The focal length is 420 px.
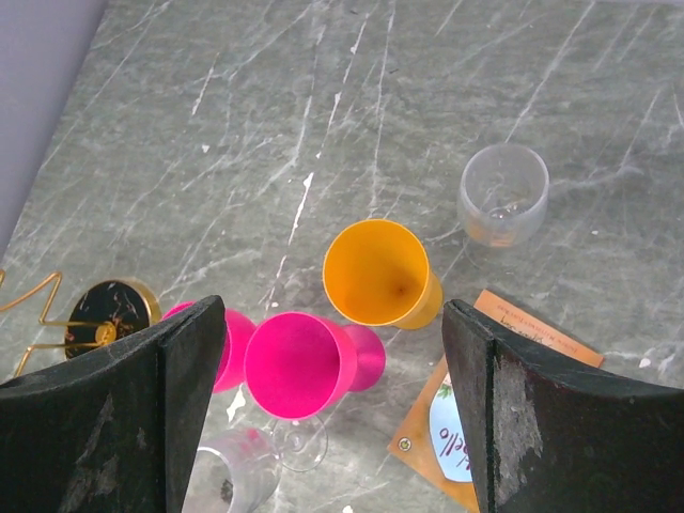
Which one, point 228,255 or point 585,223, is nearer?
point 585,223

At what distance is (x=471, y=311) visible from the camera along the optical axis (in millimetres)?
127

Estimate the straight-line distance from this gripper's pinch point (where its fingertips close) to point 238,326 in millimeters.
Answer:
243

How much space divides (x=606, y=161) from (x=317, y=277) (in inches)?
13.54

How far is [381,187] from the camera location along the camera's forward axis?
0.513m

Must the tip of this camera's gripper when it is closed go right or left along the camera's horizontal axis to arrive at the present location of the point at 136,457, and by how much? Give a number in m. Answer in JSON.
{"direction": "left", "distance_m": 0.039}

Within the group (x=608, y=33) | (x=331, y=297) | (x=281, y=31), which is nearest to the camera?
(x=331, y=297)

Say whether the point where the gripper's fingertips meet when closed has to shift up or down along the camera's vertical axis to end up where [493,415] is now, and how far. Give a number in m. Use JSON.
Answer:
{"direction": "down", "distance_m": 0.021}

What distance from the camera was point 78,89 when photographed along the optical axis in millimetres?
720

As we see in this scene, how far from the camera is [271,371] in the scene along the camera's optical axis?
0.362 m

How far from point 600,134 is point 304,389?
16.00 inches

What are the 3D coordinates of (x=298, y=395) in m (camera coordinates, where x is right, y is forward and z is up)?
(-0.044, 0.362, -0.123)

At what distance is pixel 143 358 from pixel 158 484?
3.0 cm

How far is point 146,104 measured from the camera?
2.175 feet

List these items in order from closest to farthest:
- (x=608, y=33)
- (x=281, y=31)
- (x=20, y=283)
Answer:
(x=608, y=33)
(x=281, y=31)
(x=20, y=283)

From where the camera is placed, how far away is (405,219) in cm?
49.6

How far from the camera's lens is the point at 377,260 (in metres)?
0.388

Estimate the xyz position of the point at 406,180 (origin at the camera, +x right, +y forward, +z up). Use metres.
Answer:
(0.068, 0.505, 0.088)

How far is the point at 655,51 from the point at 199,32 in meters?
0.621

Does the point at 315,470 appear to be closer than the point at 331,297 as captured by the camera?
No

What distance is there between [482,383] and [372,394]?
381mm

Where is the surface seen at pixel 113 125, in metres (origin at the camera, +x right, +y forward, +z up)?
(-0.383, 0.675, 0.207)

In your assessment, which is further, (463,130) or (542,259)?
(463,130)

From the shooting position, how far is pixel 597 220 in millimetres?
433

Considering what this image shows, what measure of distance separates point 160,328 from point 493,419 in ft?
0.277

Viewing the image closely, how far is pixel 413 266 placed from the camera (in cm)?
39.5

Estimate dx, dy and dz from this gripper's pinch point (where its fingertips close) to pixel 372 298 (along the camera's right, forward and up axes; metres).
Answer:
(0.024, 0.246, -0.026)
